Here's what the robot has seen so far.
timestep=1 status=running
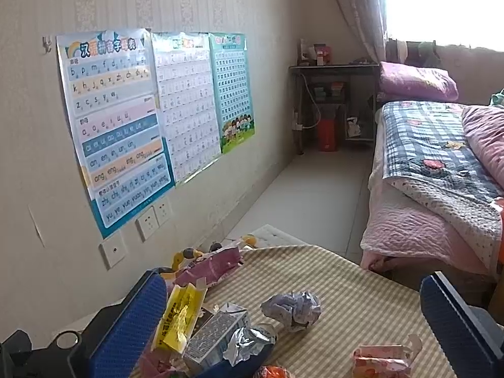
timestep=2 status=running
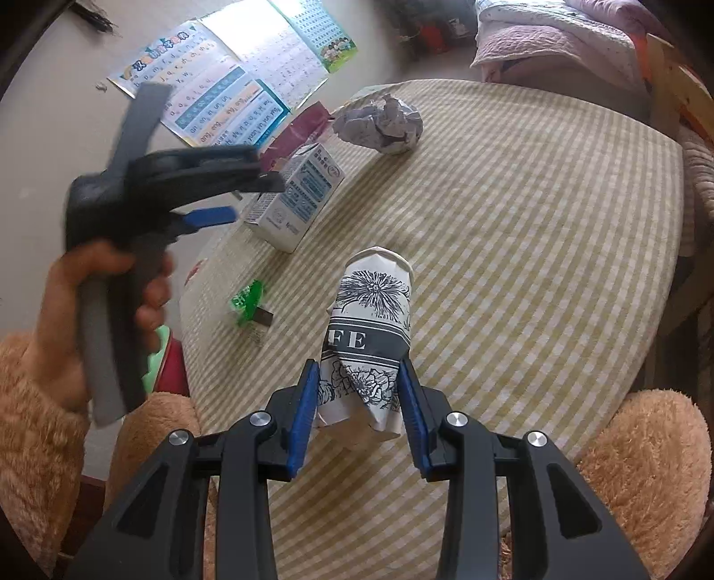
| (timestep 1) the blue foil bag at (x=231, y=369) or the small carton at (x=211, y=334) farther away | small carton |
